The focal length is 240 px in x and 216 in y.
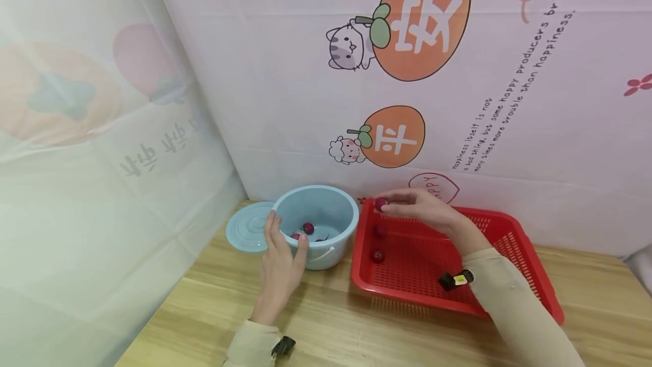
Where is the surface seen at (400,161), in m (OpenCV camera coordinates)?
(0.176, -0.051, 0.528)

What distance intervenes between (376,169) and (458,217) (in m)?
0.209

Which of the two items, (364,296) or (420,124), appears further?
(364,296)

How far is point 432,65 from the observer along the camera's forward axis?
37.6 cm

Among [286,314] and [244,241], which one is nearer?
[286,314]

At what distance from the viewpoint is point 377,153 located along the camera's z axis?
0.529 metres

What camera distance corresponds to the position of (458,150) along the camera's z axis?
0.479 meters

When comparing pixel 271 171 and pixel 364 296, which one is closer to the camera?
pixel 364 296

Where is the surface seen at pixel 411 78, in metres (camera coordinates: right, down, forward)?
(0.151, -0.192, 0.399)

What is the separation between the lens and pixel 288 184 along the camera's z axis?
2.213ft

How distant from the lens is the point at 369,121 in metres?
0.478

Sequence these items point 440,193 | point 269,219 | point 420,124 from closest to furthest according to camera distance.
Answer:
point 420,124 < point 269,219 < point 440,193

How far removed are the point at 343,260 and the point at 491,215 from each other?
0.370 metres

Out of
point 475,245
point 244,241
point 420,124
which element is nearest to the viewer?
point 475,245

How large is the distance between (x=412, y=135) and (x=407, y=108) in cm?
6.3

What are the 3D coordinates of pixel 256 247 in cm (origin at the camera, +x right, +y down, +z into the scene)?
(-16.7, 19.1, 64.3)

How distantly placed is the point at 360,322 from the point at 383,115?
18.04 inches

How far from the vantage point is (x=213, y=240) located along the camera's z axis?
675 mm

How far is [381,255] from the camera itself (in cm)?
57.9

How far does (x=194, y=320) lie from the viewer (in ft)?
1.668

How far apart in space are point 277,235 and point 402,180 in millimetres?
316

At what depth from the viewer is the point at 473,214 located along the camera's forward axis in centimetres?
58.0

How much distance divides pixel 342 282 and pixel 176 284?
0.392m
